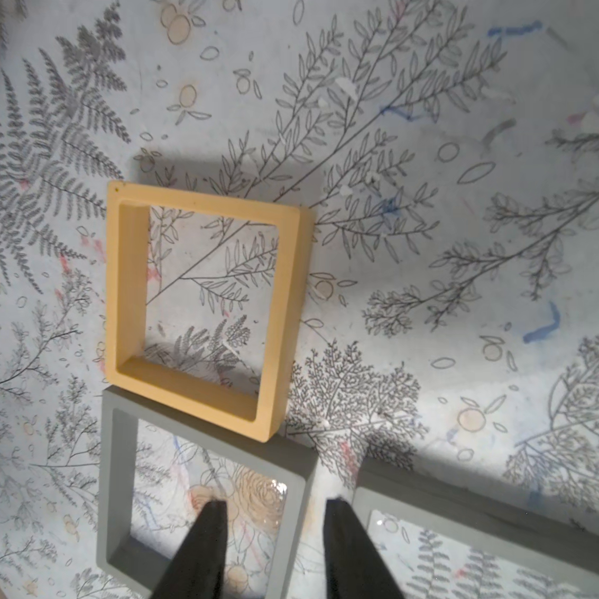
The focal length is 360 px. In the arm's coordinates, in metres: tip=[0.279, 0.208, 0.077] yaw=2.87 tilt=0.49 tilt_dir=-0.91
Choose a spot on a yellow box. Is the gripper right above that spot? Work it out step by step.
Yellow box: at (253, 417)
Where the gripper would land: (336, 414)
Gap right in the image ≈ -0.032 m
Gap up in the image ≈ 0.000 m
Image right, in the arm's axes = (cos(yaw), sin(yaw)) = (cos(2.87), sin(2.87)) = (-0.963, 0.268)
Image up, in the arm's axes = (-sin(yaw), cos(yaw)) = (-0.268, -0.963)
Move = gap right · image right + gap up · image up = -0.032 · (-0.963, 0.268) + 0.000 · (-0.268, -0.963) = (0.031, -0.009) m
Target = tip + move = (0.279, 0.208) + (0.031, -0.009) = (0.310, 0.199) m
Length of the move = √(0.031² + (-0.009)²) = 0.032 m
Lined up (within 0.02 m)? 0.032 ≥ 0.02, so no
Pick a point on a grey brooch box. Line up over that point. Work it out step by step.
Grey brooch box: at (281, 459)
Where the gripper would land: (336, 414)
Gap right in the image ≈ -0.020 m
Gap up in the image ≈ -0.016 m
Image right, in the arm's axes = (cos(yaw), sin(yaw)) = (cos(2.87), sin(2.87)) = (-0.963, 0.268)
Image up, in the arm's axes = (-sin(yaw), cos(yaw)) = (-0.268, -0.963)
Move = gap right · image right + gap up · image up = -0.020 · (-0.963, 0.268) + (-0.016) · (-0.268, -0.963) = (0.024, 0.010) m
Target = tip + move = (0.279, 0.208) + (0.024, 0.010) = (0.303, 0.218) m
Length of the move = √(0.024² + 0.010²) = 0.026 m
Lined up before moving (within 0.02 m)? 0.026 ≥ 0.02, so no
